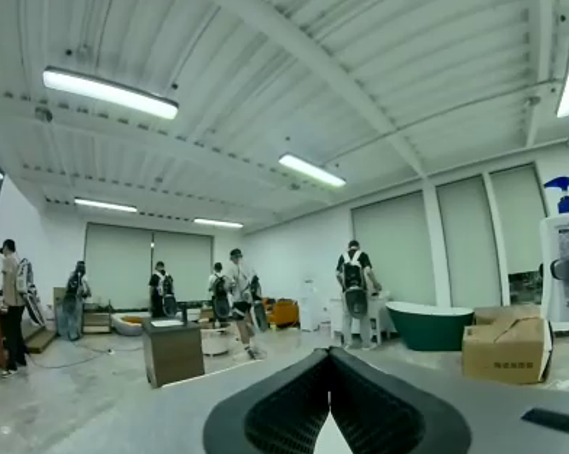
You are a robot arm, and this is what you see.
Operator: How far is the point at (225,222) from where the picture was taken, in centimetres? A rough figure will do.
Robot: 529
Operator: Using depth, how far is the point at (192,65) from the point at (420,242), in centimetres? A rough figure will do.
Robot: 384
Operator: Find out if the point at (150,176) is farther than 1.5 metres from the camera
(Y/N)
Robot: Y
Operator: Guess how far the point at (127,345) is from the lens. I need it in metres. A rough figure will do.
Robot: 3.33
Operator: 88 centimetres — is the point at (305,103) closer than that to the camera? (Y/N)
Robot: N
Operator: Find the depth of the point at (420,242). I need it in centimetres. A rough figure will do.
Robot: 324
